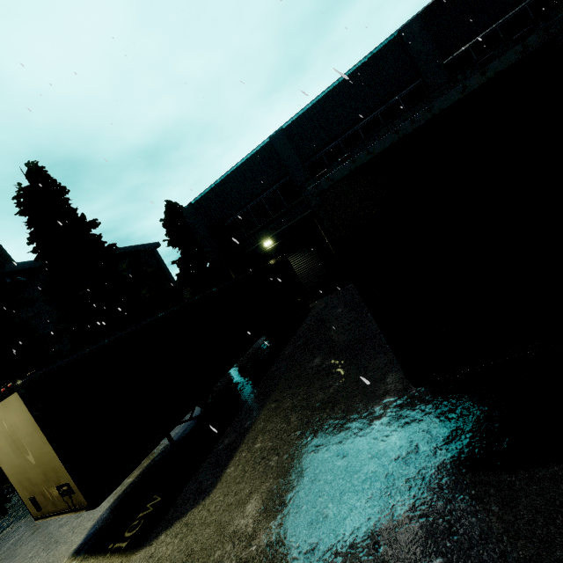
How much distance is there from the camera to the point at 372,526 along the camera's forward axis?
3.14 m

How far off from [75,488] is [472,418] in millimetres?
6348

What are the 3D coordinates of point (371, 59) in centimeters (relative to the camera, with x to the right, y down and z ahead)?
(463, -1140, 1445)

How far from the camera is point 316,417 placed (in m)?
5.76

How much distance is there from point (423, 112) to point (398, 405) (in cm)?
430

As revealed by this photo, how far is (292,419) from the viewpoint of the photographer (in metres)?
6.20

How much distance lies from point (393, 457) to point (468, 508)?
3.58 ft

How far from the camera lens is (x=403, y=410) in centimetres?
459

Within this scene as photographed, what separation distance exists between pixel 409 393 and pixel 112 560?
6051mm

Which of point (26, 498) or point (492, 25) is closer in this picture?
point (26, 498)

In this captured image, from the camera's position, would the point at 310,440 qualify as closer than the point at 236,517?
No

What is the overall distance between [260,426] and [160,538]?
2.62m

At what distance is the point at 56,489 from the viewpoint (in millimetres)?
4977

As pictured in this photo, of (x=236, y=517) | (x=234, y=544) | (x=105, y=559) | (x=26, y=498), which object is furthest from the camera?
(x=26, y=498)

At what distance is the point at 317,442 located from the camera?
5020mm

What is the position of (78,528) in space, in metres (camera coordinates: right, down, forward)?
(-4.92, 5.99, 6.83)

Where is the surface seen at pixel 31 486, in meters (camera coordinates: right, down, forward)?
(-4.72, 3.87, 5.30)

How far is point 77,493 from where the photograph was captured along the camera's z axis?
4770mm

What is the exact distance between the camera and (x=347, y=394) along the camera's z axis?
5.94 meters

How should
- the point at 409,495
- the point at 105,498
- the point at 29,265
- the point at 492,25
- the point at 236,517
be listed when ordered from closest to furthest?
the point at 409,495 < the point at 236,517 < the point at 105,498 < the point at 492,25 < the point at 29,265

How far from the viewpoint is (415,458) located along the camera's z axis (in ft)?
12.0

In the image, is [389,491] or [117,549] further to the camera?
[117,549]

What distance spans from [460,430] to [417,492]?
1011mm
